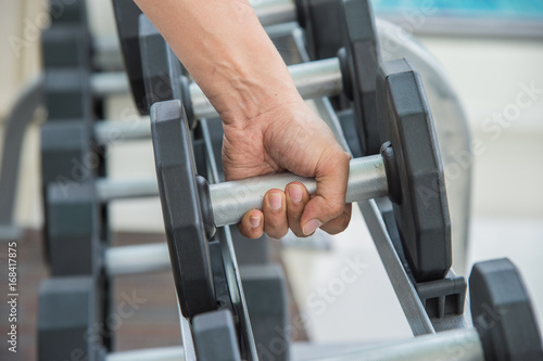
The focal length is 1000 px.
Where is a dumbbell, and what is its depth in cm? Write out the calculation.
Location: (366, 181)
Opposite edges: (162, 207), (440, 166)
Size in pixels = √((440 - 162)² + (207 - 166)²) = 281 px
Physical size ≈ 21.3 cm
Depth = focal length × physical size / size in pixels = 1000 × 21.3 / 281 = 75.8 cm
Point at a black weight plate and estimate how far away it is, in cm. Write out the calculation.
Location: (414, 170)
Opposite edges: (396, 62), (433, 279)
Size in pixels = √((433 - 396)² + (279 - 62)²) = 220 px
Physical size ≈ 16.8 cm
Depth = focal length × physical size / size in pixels = 1000 × 16.8 / 220 = 76.4 cm
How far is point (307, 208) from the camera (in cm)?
84.2
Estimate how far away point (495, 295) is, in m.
0.682
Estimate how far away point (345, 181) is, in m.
0.820
